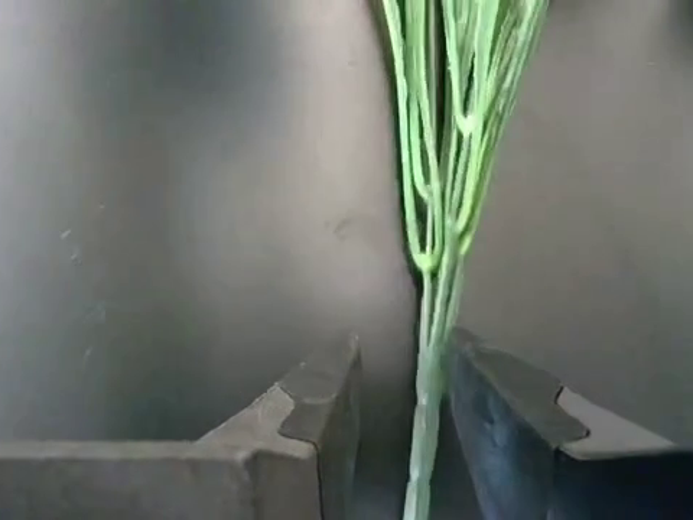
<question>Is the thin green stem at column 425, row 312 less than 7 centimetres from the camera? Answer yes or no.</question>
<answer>No.</answer>
